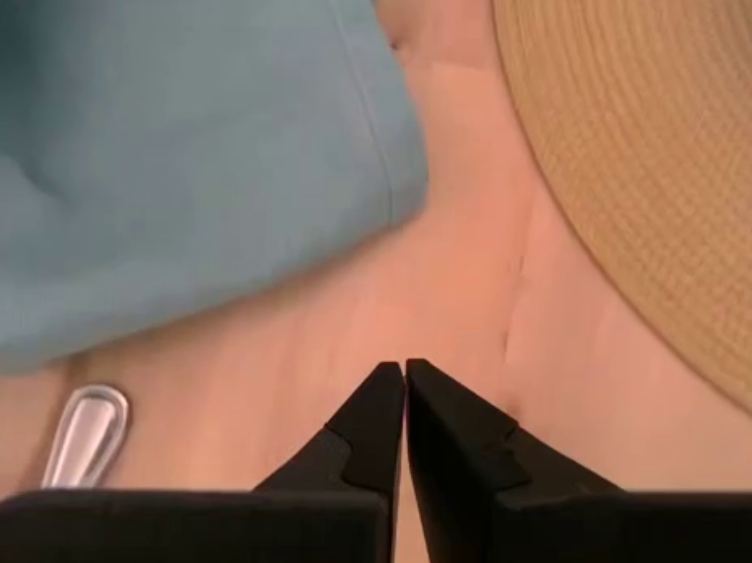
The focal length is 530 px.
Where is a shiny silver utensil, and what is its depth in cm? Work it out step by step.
Location: (96, 414)
Edge pixels: (57, 430), (117, 450)
Span in the image = √((117 − 57)² + (450 − 430)²) = 63 px
Physical span ≈ 2.0 cm
Distance from the camera = focal length × physical span / span in the image = 530 × 2.0 / 63 = 16.8 cm
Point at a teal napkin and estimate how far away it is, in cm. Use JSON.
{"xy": [111, 156], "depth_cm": 17.1}
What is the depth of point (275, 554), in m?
0.04
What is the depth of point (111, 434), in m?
0.16
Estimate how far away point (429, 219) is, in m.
0.17
